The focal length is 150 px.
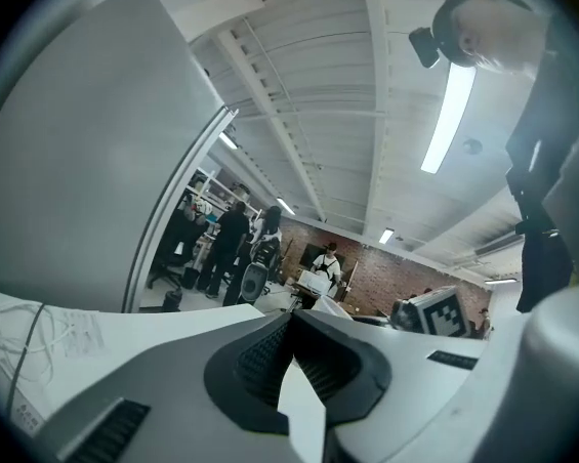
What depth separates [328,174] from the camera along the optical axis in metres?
3.056

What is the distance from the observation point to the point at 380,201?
300.3 cm

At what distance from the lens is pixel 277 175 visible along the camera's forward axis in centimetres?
408.1

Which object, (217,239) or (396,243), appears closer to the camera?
(217,239)

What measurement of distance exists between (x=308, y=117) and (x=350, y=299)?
4838mm

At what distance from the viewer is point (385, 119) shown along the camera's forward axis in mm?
1228

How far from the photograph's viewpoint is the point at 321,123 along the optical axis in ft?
6.291

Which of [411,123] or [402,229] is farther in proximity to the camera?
[402,229]

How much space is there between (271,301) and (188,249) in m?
2.103

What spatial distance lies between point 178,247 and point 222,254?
664mm

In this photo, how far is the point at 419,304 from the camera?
0.440 feet

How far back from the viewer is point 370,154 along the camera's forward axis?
6.620ft

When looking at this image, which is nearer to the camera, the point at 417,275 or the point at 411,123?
the point at 411,123

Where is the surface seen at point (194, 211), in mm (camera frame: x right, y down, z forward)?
(-1083, -230, 1614)

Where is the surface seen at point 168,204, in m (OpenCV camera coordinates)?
(-0.378, -0.086, 0.415)

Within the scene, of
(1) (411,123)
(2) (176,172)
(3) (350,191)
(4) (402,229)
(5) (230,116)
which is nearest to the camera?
(2) (176,172)

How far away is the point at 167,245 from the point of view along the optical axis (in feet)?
5.336

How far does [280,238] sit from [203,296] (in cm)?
146.0

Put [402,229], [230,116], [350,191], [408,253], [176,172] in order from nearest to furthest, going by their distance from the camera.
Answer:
[176,172] < [230,116] < [350,191] < [402,229] < [408,253]

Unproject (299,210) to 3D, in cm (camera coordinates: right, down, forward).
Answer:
(37.0, -76.6, 560.9)

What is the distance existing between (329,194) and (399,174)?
74.15 inches

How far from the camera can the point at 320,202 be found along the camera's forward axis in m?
4.526

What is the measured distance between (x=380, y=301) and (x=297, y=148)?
4.747 meters
